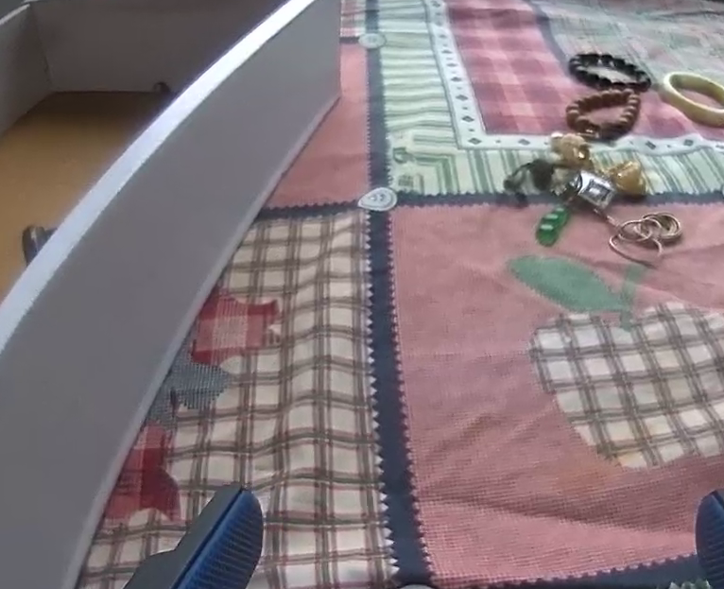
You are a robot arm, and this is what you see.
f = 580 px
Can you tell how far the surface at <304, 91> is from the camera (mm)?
371
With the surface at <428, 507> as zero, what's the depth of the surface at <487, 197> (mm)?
129
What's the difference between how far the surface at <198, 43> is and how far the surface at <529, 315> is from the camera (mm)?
141
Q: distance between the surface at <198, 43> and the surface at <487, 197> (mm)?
264
